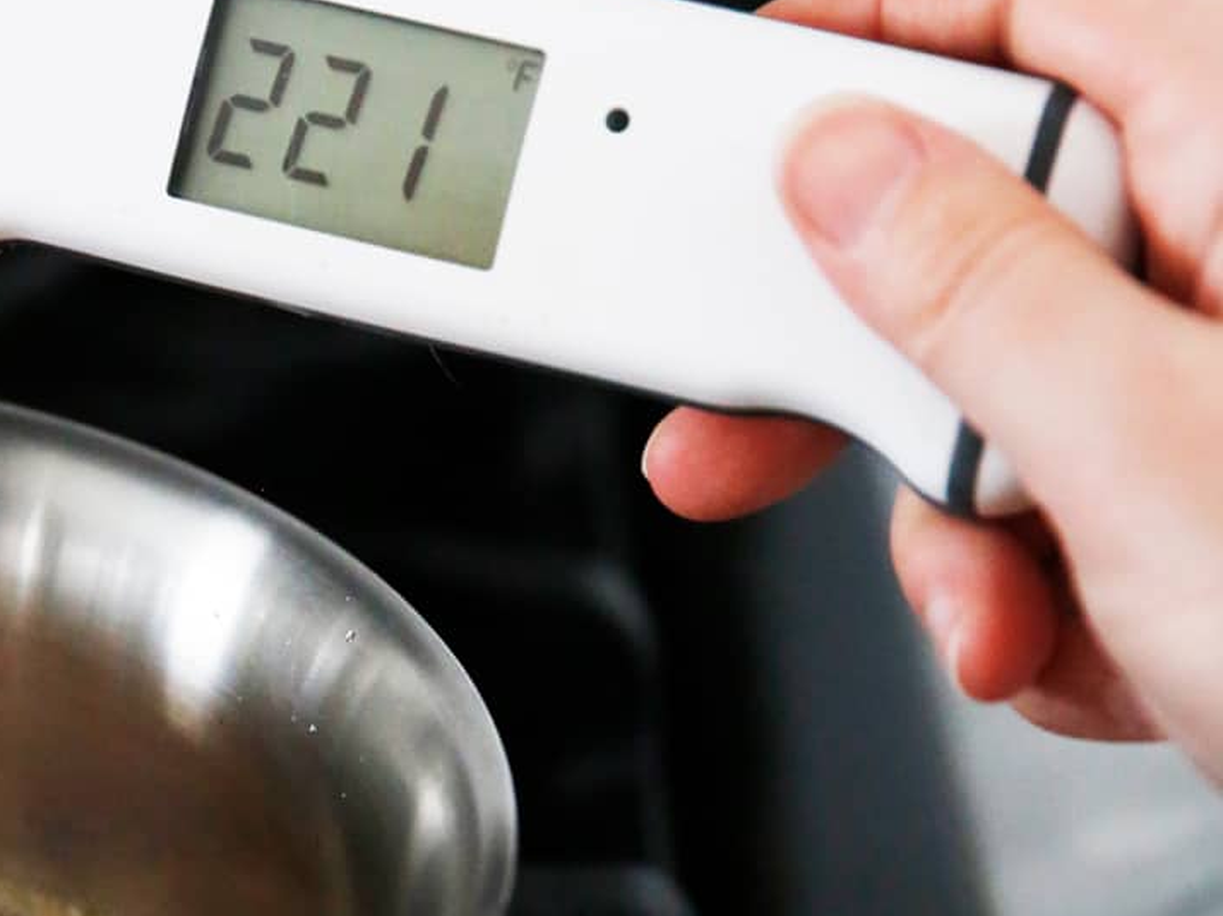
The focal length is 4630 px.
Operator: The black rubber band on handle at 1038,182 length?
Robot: 4.6 centimetres
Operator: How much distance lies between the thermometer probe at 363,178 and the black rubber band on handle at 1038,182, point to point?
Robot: 7.2 centimetres
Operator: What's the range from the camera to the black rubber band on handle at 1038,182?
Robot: 47.8 centimetres
